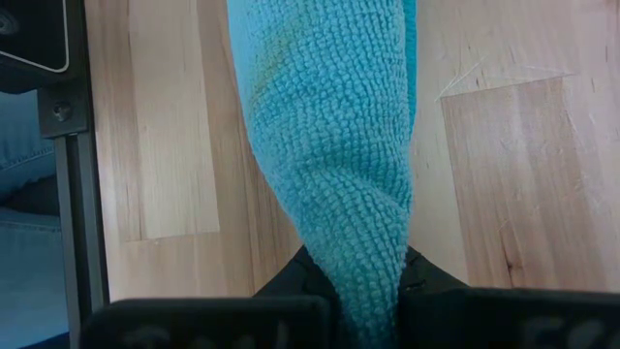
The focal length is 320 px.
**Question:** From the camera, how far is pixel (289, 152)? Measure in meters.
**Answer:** 0.088

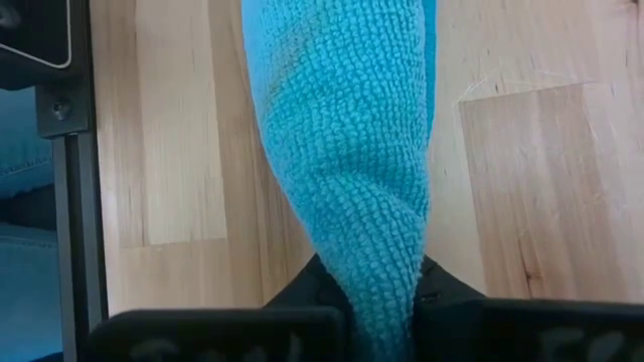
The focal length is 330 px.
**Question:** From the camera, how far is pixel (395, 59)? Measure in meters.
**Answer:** 0.088

